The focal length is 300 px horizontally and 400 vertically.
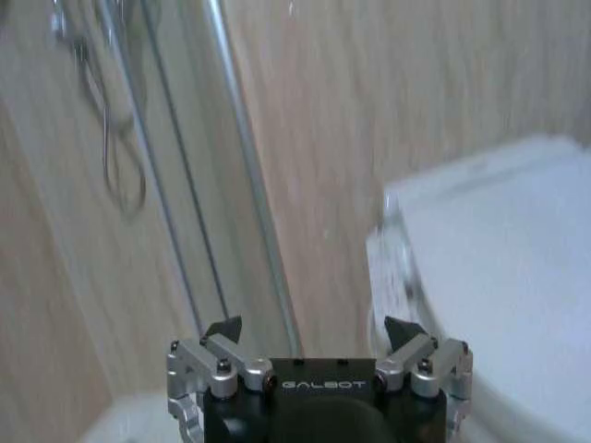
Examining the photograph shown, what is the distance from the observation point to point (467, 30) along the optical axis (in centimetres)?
84.7

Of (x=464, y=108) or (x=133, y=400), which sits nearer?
(x=464, y=108)

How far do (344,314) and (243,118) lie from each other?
0.605 meters

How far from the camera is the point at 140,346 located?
3.983 feet

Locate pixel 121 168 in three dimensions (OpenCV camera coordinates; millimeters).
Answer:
(-639, -153, 1081)

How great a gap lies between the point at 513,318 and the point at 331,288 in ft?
2.101

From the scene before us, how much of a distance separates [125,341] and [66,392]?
0.225 metres

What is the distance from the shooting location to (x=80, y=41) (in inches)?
39.54

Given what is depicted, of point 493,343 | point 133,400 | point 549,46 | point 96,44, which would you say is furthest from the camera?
point 133,400

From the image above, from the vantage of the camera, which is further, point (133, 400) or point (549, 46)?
point (133, 400)

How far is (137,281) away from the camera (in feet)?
3.796

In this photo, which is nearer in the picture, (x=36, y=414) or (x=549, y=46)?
(x=549, y=46)

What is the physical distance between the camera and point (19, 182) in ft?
3.619

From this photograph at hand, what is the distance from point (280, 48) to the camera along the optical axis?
926 millimetres

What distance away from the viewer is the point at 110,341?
1234 millimetres

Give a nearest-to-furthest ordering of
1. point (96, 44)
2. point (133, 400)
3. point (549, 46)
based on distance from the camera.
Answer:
point (549, 46)
point (96, 44)
point (133, 400)

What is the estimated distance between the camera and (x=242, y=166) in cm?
99.1

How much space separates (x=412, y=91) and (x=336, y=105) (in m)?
0.226

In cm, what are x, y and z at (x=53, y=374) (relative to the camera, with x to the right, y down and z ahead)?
(-90.4, 41.6, 109.7)

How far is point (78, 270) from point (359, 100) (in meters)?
1.180

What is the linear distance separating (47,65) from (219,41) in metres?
0.669

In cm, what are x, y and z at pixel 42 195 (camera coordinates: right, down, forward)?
(-99.2, -8.5, 115.3)

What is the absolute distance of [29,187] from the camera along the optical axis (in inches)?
44.40
